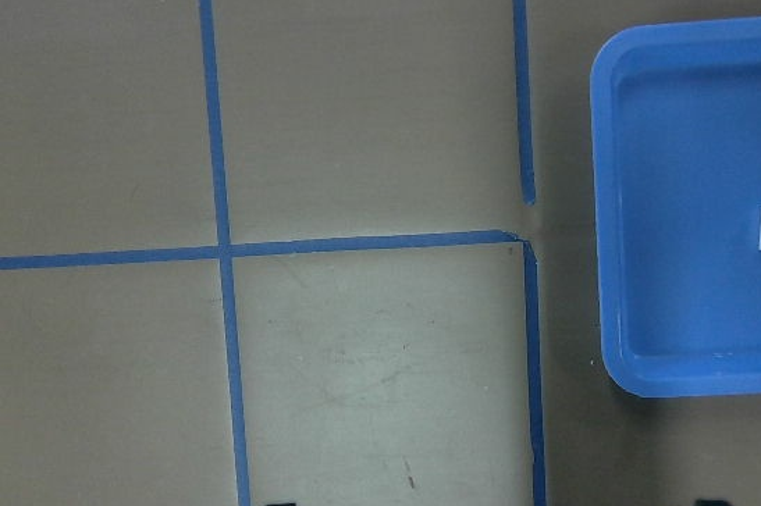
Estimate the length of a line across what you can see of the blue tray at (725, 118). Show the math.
Real span ≈ 26.4 cm
Opposite edges: (739, 19), (753, 390)
Span in the image = √((753 − 739)² + (390 − 19)²) = 371 px
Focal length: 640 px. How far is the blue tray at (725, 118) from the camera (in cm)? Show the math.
Distance = focal length × real span / span in the image = 640 × 26.4 / 371 = 45.5 cm
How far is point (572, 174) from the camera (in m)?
0.496
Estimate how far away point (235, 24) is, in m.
0.503
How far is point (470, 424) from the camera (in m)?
0.519
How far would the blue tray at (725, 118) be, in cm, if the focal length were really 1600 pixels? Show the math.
Distance = focal length × real span / span in the image = 1600 × 26.4 / 371 = 113.9 cm
